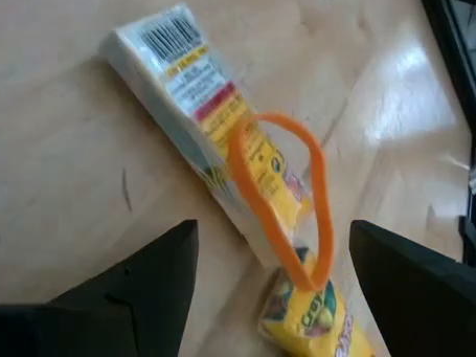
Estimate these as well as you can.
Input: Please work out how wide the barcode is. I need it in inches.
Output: 0.5 inches.
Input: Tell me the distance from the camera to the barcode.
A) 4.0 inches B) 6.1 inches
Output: A) 4.0 inches
